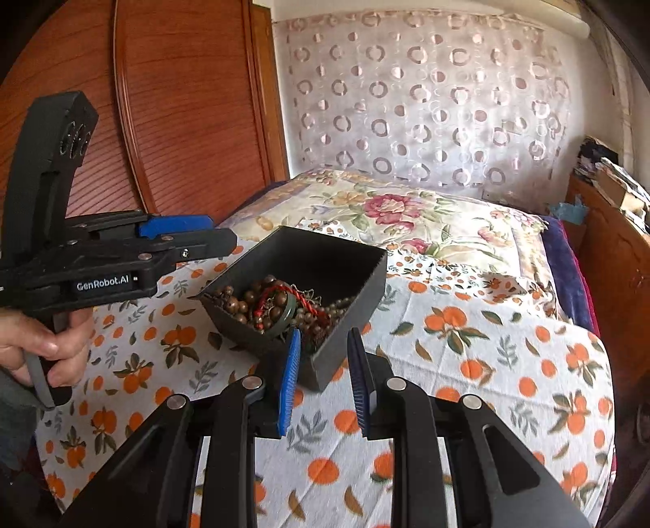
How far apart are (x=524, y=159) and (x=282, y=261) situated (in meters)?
1.974

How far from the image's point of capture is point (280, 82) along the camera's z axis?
1746mm

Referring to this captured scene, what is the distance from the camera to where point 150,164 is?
2.221 ft

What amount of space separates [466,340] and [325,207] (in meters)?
0.940

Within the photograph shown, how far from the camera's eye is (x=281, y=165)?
213.6 centimetres

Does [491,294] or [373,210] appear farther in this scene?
[373,210]

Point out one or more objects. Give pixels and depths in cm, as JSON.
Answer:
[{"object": "orange-print cloth", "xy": [487, 365], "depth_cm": 17.4}, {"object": "box", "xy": [325, 365], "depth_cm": 16.5}]

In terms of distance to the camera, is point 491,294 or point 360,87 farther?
point 360,87

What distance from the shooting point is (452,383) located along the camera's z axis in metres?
0.170

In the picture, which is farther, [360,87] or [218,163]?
[360,87]

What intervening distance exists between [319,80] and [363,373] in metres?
2.242

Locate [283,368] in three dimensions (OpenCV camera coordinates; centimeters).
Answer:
(-1.5, 3.5, 8.8)

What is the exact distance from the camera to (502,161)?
4.476 feet

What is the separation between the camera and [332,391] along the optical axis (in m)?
0.181

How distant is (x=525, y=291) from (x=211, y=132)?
126.6 cm

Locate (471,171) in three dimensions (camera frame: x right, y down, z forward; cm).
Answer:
(113.1, -78.2, 155.2)

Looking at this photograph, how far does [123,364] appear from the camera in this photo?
0.674 ft

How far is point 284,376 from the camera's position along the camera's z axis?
0.084 meters
